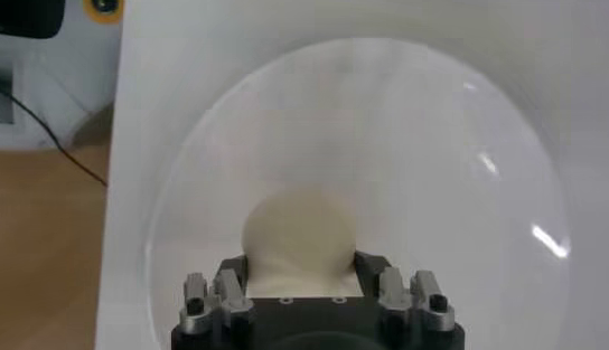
(1) Report the depth value at point (272, 128). (Unit: millimeters)
Solution: 254 millimetres
(2) How much distance separates the camera from point (27, 35)? (Unit: millimeters)
Solution: 679 millimetres
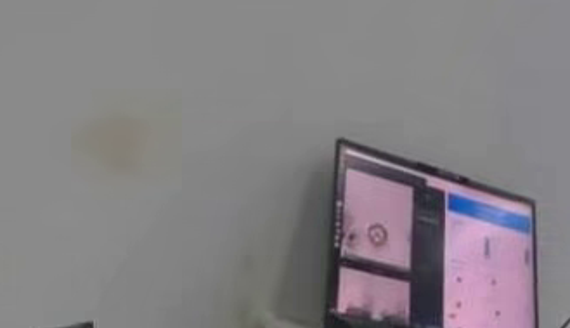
(3) Report the depth value at point (64, 203). (Unit: millimeters)
Solution: 665 millimetres
(4) How much distance separates the camera from point (451, 249)? (Unit: millimeters)
Solution: 829 millimetres
